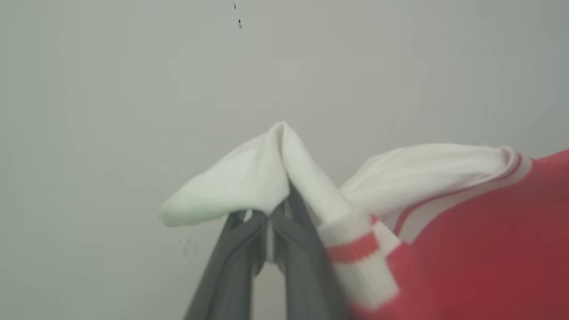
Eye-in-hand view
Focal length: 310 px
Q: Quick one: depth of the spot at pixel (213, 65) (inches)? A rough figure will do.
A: 17 in
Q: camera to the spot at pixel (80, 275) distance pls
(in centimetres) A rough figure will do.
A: 35 cm
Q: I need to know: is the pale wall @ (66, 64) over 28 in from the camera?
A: no
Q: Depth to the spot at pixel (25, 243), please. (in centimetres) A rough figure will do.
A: 33 cm
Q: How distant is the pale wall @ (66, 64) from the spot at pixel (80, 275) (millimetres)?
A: 248 mm
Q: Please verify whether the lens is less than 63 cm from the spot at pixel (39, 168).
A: yes
